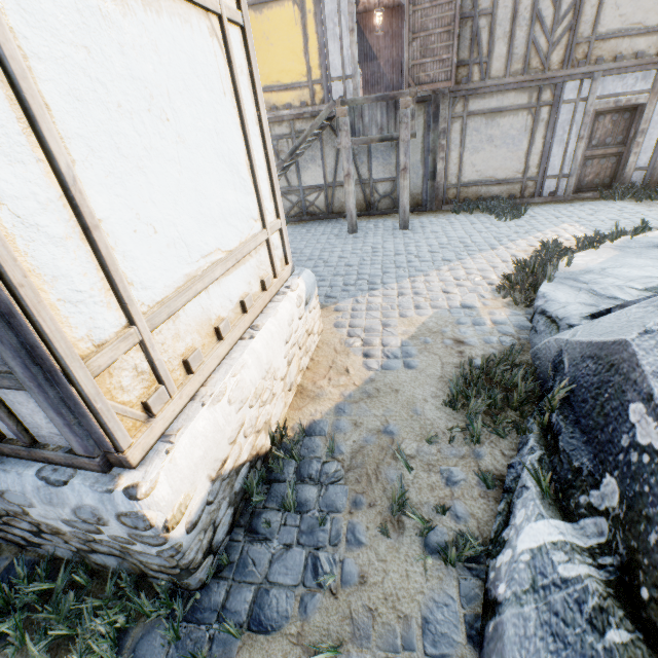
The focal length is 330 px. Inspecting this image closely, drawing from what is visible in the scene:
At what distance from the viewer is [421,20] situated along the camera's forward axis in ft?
25.6

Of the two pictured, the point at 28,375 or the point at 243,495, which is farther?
the point at 243,495

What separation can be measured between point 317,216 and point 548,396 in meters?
9.12

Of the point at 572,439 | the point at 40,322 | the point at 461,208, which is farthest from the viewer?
the point at 461,208

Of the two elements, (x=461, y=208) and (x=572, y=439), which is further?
(x=461, y=208)

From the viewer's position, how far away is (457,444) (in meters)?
2.97

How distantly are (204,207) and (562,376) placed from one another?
11.4ft

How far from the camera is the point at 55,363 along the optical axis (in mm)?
1519

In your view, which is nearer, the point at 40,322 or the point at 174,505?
the point at 40,322

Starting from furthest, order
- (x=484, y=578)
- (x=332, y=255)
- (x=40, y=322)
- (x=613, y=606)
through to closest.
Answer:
1. (x=332, y=255)
2. (x=484, y=578)
3. (x=613, y=606)
4. (x=40, y=322)

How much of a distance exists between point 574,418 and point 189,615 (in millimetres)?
3156

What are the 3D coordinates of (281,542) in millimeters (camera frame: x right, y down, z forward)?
(-353, 1577, 2432)

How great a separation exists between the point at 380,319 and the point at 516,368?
2022mm

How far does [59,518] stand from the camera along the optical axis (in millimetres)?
2020

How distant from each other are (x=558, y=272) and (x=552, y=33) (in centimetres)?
696

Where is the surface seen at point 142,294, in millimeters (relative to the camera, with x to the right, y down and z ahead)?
(-1130, -209, 1992)

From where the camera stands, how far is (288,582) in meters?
2.21

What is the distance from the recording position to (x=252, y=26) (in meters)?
8.47

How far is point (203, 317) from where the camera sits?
8.43ft

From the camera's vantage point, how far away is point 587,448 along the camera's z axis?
2.43 metres

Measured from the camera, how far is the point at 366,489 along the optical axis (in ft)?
8.87

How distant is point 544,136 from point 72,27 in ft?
35.3

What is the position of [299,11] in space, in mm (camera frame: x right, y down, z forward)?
(-730, -7901, 8195)
